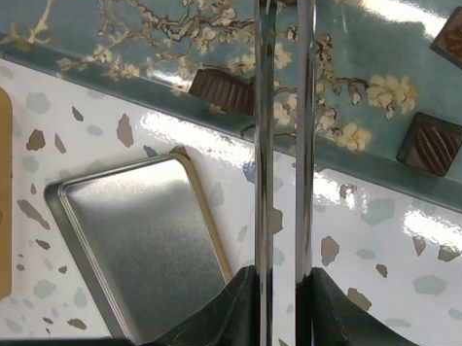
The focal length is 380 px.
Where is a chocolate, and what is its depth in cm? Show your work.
Pixel: (433, 141)
Edges: (405, 136), (457, 153)
Size in pixels = sqrt((457 - 405)^2 + (153 - 136)^2) = 55 px
Actual size ≈ 2.6 cm
Depth = focal length * actual size / size in pixels = 380 * 2.6 / 55 = 18.0 cm
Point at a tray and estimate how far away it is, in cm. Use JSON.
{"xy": [135, 224], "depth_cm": 27.3}
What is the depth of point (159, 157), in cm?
24.5
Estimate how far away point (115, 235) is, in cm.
28.1
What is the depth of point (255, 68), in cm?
20.4
